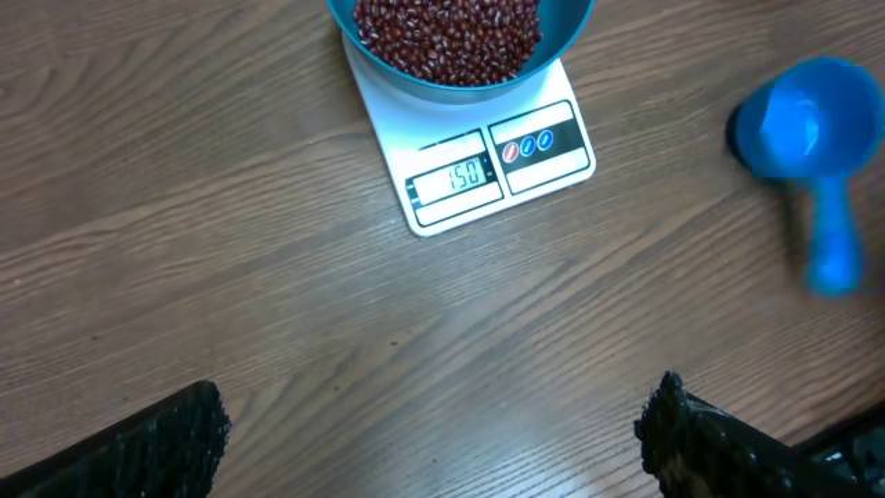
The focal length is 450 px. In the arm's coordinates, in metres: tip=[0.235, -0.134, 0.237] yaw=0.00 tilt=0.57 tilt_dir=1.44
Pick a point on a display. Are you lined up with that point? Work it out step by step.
Display: pixel (459, 177)
Where the gripper would land: (413, 331)
Offset right in the picture ≈ 0.032 m
Offset up in the picture ≈ 0.115 m
Picture right, in the arm's axes = (cos(yaw), sin(yaw)) = (cos(0.00), sin(0.00)) = (1.000, 0.000)
Picture up, in the arm's axes = (-sin(yaw), cos(yaw)) = (0.000, 1.000)
Move = offset right × picture right + offset up × picture up = 0.032 × (1.000, 0.000) + 0.115 × (0.000, 1.000) = (0.032, 0.115) m
Goal = tip + move = (0.235, -0.134) + (0.032, 0.115) = (0.267, -0.019) m
Length of the move = √(0.032² + 0.115²) = 0.119 m
Lined up (within 0.02 m)? 0.119 ≥ 0.02, so no
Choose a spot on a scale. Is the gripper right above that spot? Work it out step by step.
Scale: pixel (480, 157)
Where the gripper would land: (413, 331)
Offset right in the picture ≈ 0.047 m
Offset up in the picture ≈ 0.131 m
Picture right, in the arm's axes = (cos(yaw), sin(yaw)) = (cos(0.00), sin(0.00)) = (1.000, 0.000)
Picture up, in the arm's axes = (-sin(yaw), cos(yaw)) = (0.000, 1.000)
Move = offset right × picture right + offset up × picture up = 0.047 × (1.000, 0.000) + 0.131 × (0.000, 1.000) = (0.047, 0.131) m
Goal = tip + move = (0.235, -0.134) + (0.047, 0.131) = (0.282, -0.003) m
Length of the move = √(0.047² + 0.131²) = 0.139 m
Lined up (within 0.02 m)? 0.139 ≥ 0.02, so no
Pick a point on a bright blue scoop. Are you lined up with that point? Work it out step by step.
Bright blue scoop: pixel (809, 119)
Where the gripper would land: (413, 331)
Offset right in the picture ≈ 0.314 m
Offset up in the picture ≈ 0.171 m
Picture right, in the arm's axes = (cos(yaw), sin(yaw)) = (cos(0.00), sin(0.00)) = (1.000, 0.000)
Picture up, in the arm's axes = (-sin(yaw), cos(yaw)) = (0.000, 1.000)
Move = offset right × picture right + offset up × picture up = 0.314 × (1.000, 0.000) + 0.171 × (0.000, 1.000) = (0.314, 0.171) m
Goal = tip + move = (0.235, -0.134) + (0.314, 0.171) = (0.549, 0.037) m
Length of the move = √(0.314² + 0.171²) = 0.358 m
Lined up (within 0.02 m)? 0.358 ≥ 0.02, so no
